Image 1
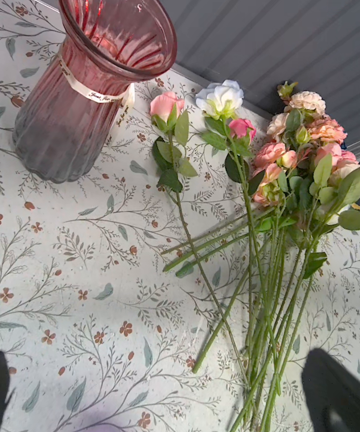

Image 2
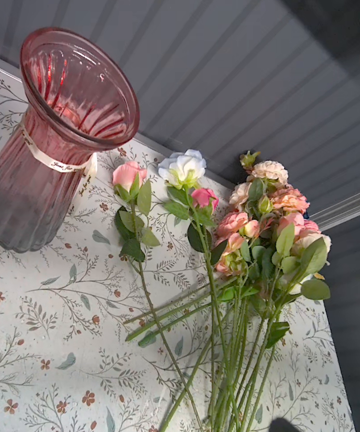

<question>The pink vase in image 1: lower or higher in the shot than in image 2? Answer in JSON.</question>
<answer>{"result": "higher"}</answer>
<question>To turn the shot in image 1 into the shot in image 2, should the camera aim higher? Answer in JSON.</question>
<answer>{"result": "yes"}</answer>
